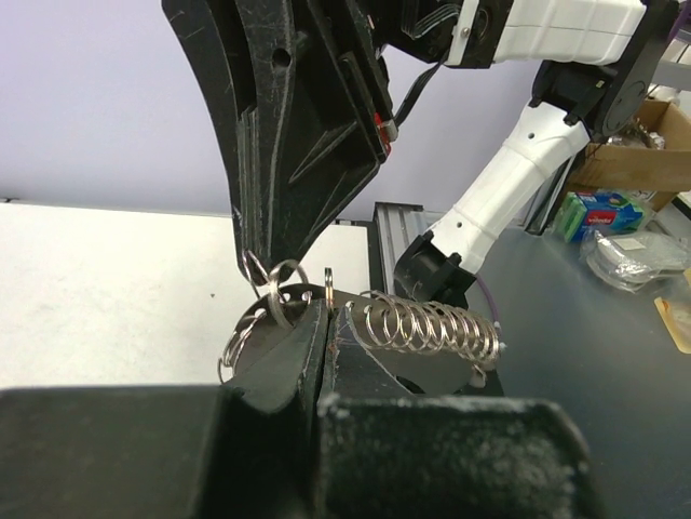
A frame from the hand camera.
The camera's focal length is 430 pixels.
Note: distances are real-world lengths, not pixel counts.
Distance (the spot at (519,291), the spot at (181,183)):
62.0 centimeters
foreground pick, the spot at (153,307) vs the spot at (323,182):
the spot at (323,182)
measured distance the spot at (323,182) to the spot at (153,307):
50.1 centimeters
the spot at (519,244)–the spot at (151,81) distance:
68.1 centimeters
camera-to-spot at (181,183) distance:
77.9 centimeters
distance from camera to the spot at (46,77):
65.4 centimeters
camera depth of the spot at (519,244):
77.3 centimeters
